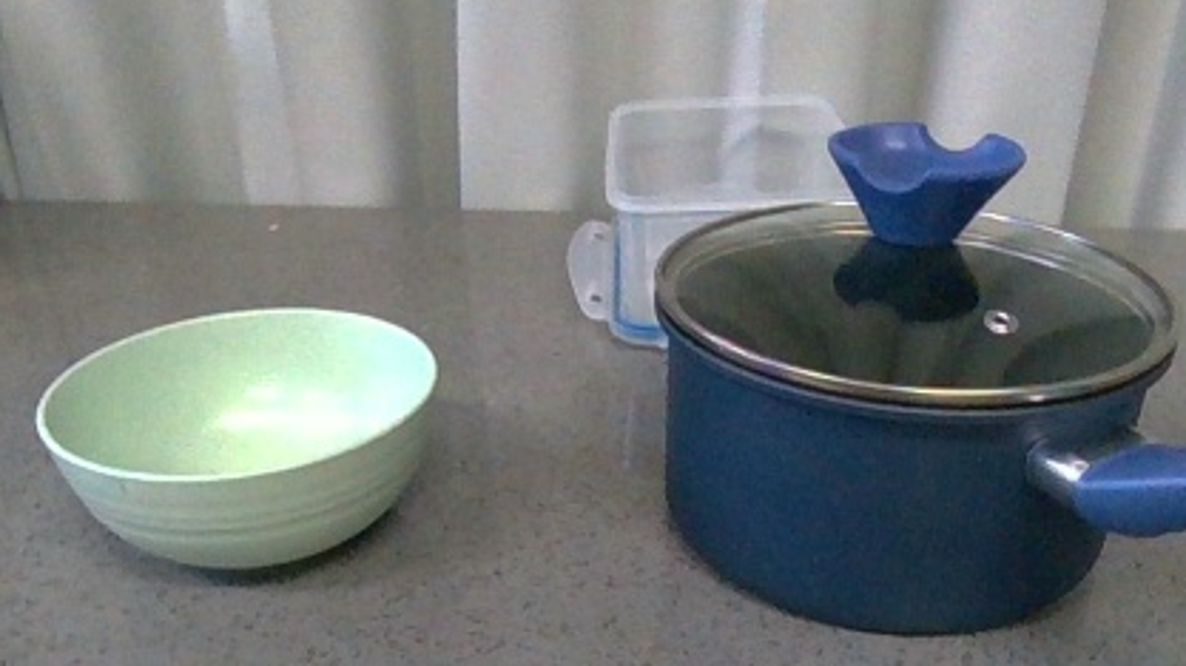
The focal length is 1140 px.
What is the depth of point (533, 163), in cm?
72.5
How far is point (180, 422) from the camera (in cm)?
42.7
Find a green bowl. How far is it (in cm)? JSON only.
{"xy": [231, 439], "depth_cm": 43.8}
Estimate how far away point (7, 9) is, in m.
0.681
